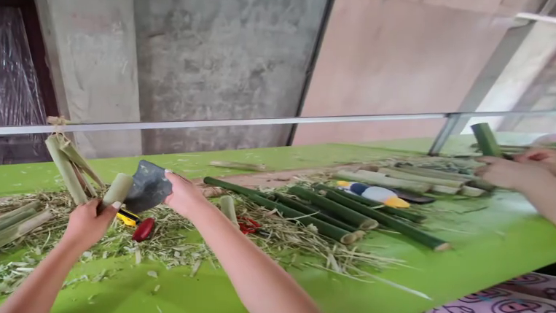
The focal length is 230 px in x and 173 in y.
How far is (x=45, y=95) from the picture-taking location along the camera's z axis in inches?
54.91

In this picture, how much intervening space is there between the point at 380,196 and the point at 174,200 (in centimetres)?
59.3

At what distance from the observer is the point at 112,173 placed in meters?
0.847

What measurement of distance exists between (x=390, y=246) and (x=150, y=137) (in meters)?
2.188

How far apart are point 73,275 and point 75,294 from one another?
0.166 feet

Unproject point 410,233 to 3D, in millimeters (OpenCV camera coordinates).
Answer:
(236, 206, 610)

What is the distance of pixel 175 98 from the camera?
2.308 meters

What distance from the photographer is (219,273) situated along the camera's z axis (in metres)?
0.327

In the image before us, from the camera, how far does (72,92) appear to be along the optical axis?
50.98 inches

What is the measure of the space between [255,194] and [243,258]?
0.413 m

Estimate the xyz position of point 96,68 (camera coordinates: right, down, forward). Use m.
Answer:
(-1.058, -0.799, 1.336)

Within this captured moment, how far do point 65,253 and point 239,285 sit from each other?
22.8 cm

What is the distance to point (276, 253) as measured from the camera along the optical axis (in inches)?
16.98

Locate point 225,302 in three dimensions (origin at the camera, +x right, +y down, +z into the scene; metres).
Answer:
(-0.048, 0.250, 0.280)

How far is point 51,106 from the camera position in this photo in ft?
4.619

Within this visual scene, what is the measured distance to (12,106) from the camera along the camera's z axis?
1248 millimetres

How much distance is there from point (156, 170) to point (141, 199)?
0.082 metres

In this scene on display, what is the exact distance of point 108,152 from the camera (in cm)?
161.6
